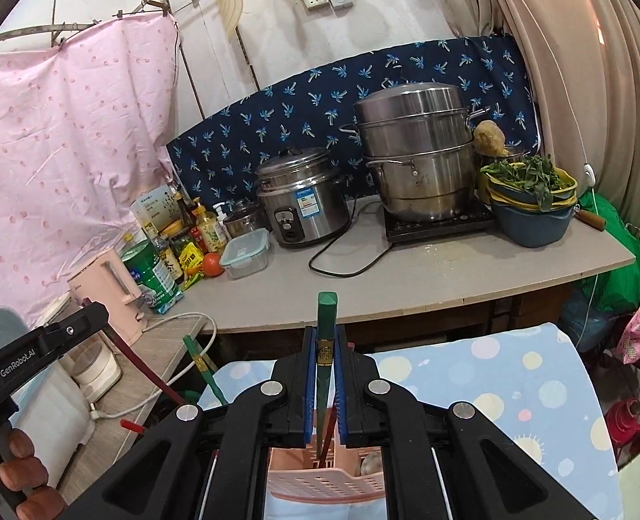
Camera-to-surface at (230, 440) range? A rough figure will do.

5 cm.

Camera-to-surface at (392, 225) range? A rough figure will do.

66 cm.

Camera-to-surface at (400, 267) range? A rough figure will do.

57 cm.

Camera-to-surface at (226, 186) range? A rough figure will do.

109 cm.

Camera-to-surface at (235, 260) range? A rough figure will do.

73 cm.

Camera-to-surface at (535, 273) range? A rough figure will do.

41 cm.

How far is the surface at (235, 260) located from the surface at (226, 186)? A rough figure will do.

51 cm.

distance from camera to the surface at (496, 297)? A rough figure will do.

42 cm.

